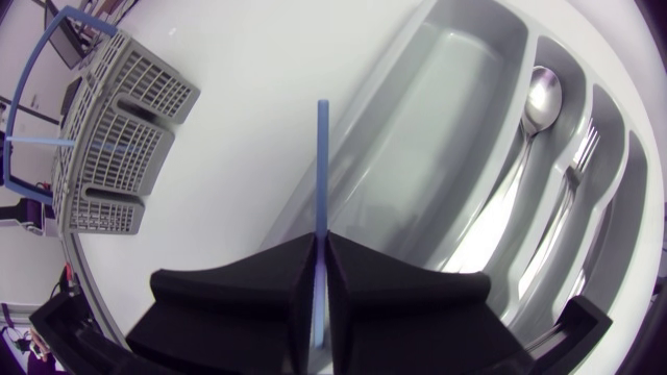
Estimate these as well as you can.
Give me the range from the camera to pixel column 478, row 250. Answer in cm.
13.8 cm.
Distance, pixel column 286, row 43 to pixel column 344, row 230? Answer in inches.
7.7 in.
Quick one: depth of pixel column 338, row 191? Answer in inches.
6.5 in.
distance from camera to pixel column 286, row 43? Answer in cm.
22.1 cm.
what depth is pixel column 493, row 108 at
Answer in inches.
5.5 in.
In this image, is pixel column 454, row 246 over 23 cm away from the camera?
No.
